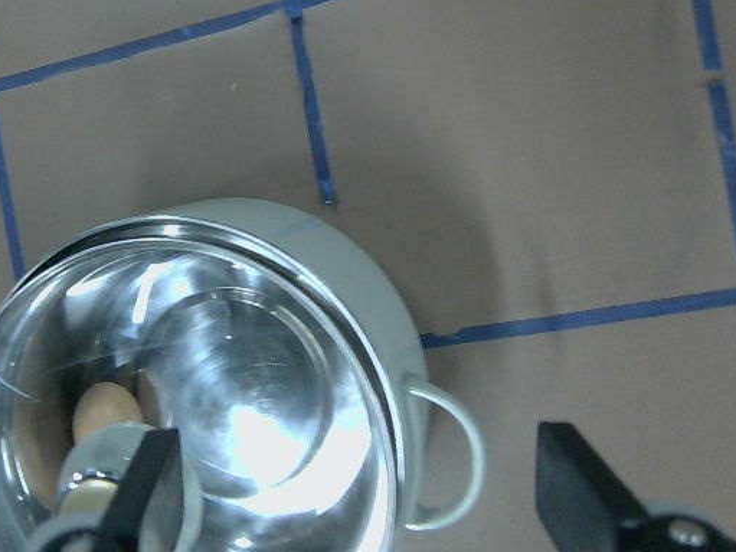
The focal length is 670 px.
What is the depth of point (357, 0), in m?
0.44
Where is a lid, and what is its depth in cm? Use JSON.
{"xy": [231, 356], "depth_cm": 43.2}
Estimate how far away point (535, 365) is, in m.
0.42
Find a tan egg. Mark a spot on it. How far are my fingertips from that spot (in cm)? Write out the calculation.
Where the fingertips would meet: pixel (354, 447), depth: about 16.0 cm
Tan egg: pixel (105, 404), depth: about 41.1 cm
Forward = object depth - fingertip depth = 41.1 - 16.0 = 25.1 cm
Right of the fingertips: about -13.4 cm
Down from the fingertips: about 6.4 cm
Straight-line distance = sqrt(forward^2 + right^2 + down^2) = sqrt(25.1^2 + (-13.4)^2 + 6.4^2) = 29.2 cm
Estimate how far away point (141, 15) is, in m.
0.47
